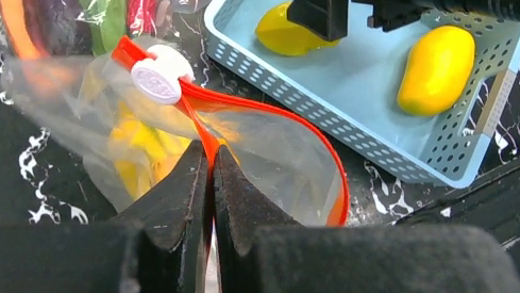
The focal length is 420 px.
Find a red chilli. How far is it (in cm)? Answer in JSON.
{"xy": [141, 12], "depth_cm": 42.0}
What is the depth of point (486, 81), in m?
0.458
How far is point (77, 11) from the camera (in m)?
0.400
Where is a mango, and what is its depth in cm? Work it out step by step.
Pixel: (439, 66)
Edges: (425, 115), (450, 26)
Size in the image = √((450 - 425)² + (115 - 26)²) = 92 px
Actual size ≈ 10.6 cm
Depth = focal length · actual size / size in the image = 420 · 10.6 / 92 = 48.4 cm
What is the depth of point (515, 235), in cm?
46.3
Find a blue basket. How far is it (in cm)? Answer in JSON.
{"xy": [342, 87], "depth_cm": 47.7}
